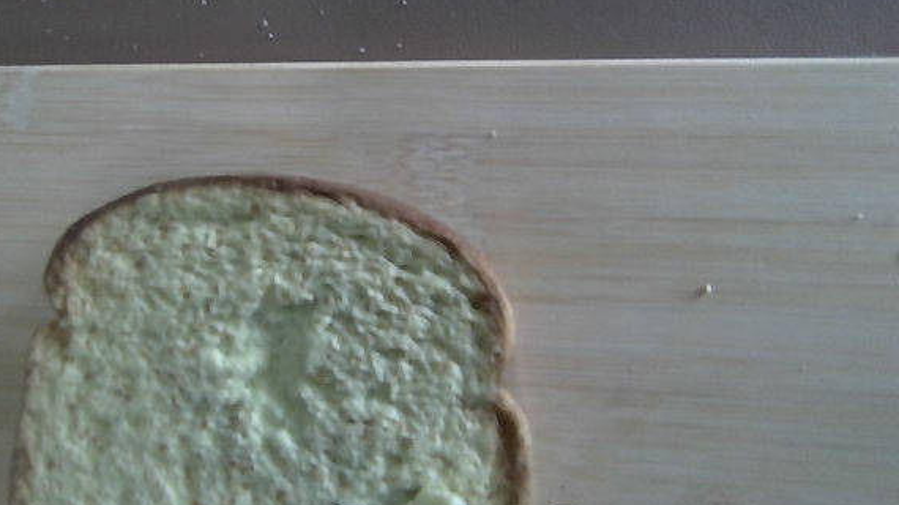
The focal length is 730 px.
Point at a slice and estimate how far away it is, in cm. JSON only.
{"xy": [270, 352], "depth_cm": 15.4}
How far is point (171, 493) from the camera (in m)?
0.15
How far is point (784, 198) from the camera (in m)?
0.16
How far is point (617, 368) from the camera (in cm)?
16.0
